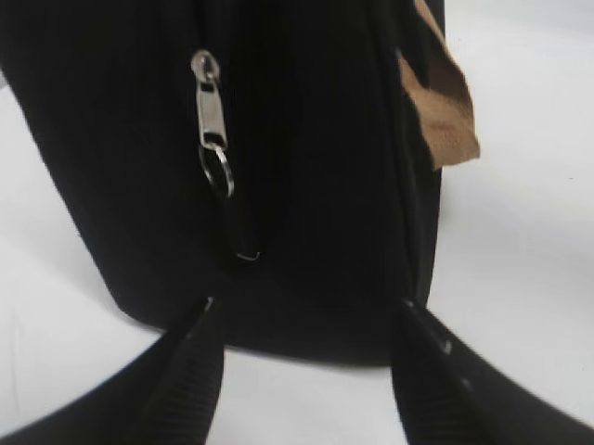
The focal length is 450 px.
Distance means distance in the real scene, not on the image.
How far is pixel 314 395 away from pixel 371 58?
5.72 inches

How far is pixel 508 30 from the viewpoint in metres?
0.336

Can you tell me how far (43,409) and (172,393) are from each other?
6.83 inches

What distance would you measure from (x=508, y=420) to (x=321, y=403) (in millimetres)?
144

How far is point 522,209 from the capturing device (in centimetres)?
24.6

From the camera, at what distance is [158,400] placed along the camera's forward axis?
0.074 meters

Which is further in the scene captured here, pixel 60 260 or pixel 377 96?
pixel 60 260

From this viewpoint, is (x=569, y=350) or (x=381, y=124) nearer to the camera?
(x=381, y=124)

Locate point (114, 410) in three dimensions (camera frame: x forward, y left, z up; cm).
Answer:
(7.0, 2.8, -3.1)

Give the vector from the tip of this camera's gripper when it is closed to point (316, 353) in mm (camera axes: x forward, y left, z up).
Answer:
(90, -6, -34)

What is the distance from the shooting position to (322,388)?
0.204 m

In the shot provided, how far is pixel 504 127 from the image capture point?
11.11 inches

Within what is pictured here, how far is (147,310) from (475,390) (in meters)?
0.176

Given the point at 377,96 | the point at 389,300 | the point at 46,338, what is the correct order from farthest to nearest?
the point at 46,338 > the point at 389,300 > the point at 377,96

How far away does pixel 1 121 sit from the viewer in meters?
0.339

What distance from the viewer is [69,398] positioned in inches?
8.41

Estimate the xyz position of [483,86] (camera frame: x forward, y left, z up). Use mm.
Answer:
(306, -122, 82)

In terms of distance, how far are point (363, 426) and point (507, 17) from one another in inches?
12.14

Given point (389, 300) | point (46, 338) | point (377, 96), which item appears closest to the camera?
point (377, 96)

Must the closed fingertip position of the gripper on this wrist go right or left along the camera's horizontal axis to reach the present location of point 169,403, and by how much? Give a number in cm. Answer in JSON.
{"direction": "left", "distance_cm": 2.5}

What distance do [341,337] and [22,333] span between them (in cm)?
16.6

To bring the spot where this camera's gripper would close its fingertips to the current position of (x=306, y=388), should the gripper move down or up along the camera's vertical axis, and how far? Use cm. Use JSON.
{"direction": "down", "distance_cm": 4.8}

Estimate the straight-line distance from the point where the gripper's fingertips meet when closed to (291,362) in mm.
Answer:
102

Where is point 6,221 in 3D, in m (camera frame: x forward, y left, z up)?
(0.285, 0.182, -0.007)

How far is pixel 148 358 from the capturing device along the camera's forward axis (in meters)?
0.087

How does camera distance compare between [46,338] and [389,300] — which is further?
[46,338]

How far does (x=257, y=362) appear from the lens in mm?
215
